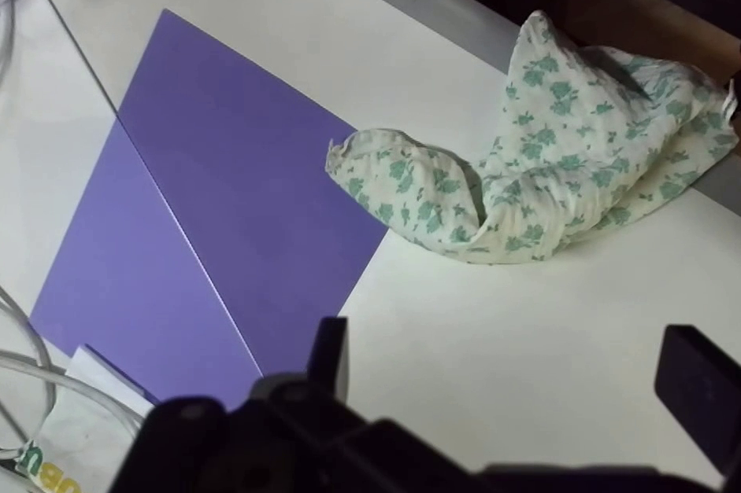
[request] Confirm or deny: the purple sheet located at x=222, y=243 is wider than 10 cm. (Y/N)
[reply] Y.
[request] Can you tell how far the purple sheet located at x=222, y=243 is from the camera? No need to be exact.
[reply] About 50 cm from the camera.
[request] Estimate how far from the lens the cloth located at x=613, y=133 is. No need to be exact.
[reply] About 40 cm.
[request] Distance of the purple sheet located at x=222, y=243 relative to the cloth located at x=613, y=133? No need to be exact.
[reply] They're about 32 cm apart.
